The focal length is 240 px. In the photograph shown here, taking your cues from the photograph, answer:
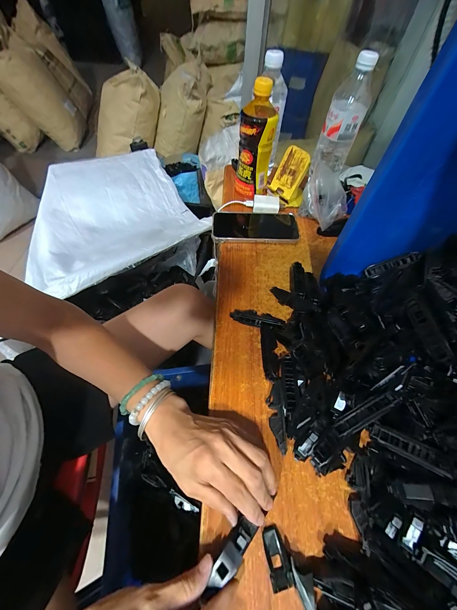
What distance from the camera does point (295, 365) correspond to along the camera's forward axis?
1.028 feet

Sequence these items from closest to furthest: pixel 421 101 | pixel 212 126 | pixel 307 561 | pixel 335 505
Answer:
pixel 421 101 → pixel 307 561 → pixel 335 505 → pixel 212 126

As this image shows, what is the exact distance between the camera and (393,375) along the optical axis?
27.4cm

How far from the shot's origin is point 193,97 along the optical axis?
1.06 meters

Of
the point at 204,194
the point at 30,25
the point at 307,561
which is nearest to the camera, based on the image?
the point at 307,561

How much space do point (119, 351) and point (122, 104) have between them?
133.9 centimetres

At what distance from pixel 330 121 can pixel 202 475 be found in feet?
1.99

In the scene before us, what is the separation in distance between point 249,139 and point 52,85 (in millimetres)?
2130

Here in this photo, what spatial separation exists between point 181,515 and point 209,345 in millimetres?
393

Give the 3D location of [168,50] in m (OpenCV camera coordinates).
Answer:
(-0.395, -1.688, 1.610)

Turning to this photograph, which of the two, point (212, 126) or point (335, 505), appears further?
point (212, 126)

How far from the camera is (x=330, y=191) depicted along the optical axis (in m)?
0.48

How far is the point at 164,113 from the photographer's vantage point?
1157 millimetres

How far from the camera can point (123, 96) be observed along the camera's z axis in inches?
43.97

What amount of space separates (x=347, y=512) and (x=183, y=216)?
2.894ft

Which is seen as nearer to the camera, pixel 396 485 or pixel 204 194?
pixel 396 485

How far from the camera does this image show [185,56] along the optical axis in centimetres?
167.8

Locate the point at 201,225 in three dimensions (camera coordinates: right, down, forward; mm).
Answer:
(-87, -254, 772)

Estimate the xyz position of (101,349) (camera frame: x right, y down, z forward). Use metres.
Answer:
(-0.154, 0.054, 0.295)

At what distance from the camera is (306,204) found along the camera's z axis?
0.49 m

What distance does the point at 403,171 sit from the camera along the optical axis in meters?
0.27

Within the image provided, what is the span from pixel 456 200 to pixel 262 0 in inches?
38.42
